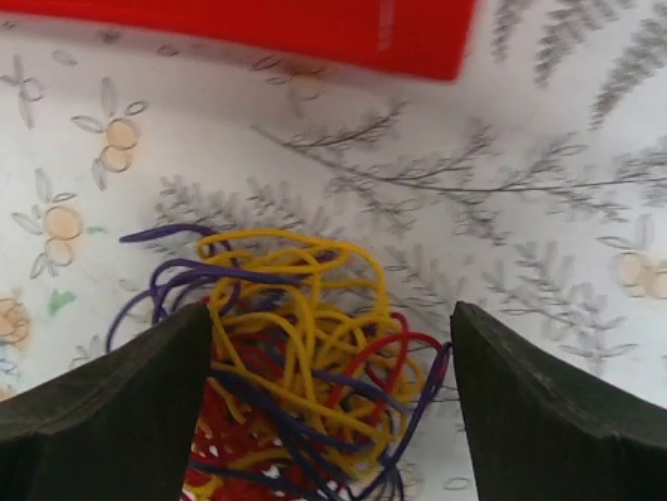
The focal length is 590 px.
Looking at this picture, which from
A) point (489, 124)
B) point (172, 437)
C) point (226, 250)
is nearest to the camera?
point (172, 437)

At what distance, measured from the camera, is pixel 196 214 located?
17.7 cm

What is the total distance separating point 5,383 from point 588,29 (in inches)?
8.51

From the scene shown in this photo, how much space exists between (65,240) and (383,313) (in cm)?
10.4

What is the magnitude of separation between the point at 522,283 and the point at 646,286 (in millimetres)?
33

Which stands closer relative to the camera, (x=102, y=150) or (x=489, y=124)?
(x=489, y=124)

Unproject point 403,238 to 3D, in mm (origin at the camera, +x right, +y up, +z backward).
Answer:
(20, 3, -168)

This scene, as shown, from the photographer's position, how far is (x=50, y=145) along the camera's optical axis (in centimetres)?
18.0

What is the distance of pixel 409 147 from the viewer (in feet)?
0.529

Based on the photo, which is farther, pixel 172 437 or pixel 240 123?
pixel 240 123

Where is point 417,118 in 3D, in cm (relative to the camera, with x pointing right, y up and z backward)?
(2.3, 3.6, -15.9)

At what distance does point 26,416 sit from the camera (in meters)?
0.077

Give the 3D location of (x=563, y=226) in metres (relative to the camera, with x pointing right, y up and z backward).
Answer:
(0.063, 0.007, -0.160)

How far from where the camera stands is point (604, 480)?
65 mm

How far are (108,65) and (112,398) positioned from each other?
0.387 feet

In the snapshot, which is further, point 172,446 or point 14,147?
point 14,147

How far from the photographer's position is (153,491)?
104 millimetres

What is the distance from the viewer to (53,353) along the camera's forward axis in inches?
7.87

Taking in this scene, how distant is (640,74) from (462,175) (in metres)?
0.051

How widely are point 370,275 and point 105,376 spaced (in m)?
0.091

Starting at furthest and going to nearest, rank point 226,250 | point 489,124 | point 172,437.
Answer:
point 226,250 > point 489,124 > point 172,437

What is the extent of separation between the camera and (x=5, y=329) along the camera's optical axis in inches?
7.91

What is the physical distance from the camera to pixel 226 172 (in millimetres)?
172
